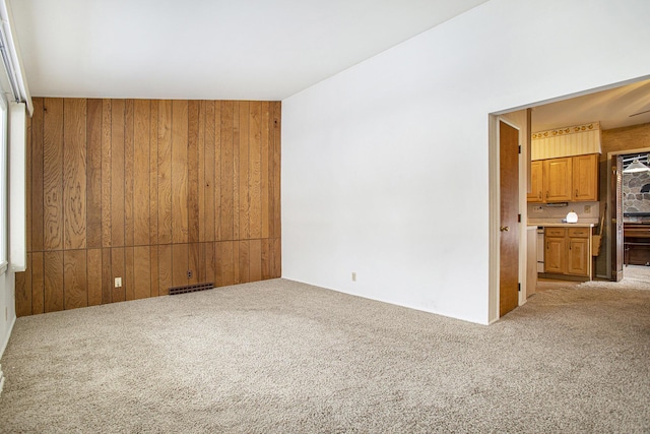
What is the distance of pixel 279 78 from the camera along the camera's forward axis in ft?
15.3

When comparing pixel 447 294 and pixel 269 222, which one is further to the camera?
pixel 269 222

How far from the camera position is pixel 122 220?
4535 mm

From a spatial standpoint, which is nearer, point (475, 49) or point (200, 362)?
point (200, 362)

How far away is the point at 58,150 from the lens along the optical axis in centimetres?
417

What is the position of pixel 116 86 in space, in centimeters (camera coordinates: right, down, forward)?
(-241, -150, 414)

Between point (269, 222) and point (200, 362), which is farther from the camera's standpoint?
point (269, 222)

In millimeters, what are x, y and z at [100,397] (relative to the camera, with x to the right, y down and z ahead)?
(-1274, 1023, 2029)

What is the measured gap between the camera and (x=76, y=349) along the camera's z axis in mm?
2822

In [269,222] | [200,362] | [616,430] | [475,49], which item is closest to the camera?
[616,430]

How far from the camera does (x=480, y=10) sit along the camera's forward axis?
3.25m

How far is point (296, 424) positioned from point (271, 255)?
4.00 meters

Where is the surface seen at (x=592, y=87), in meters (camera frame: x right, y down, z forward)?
(1.97, -0.95, 2.64)

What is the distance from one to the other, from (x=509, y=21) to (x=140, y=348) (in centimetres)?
407

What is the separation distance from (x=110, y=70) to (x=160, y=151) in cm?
124

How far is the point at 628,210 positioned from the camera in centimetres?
882

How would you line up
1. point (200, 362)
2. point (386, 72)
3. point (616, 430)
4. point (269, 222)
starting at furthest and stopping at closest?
point (269, 222)
point (386, 72)
point (200, 362)
point (616, 430)

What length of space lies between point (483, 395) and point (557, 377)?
0.60 m

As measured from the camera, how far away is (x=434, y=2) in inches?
123

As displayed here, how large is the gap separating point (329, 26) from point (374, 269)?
8.70 ft

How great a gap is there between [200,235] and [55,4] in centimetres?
304

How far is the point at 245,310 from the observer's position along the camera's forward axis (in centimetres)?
389

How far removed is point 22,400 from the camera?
2.00 m
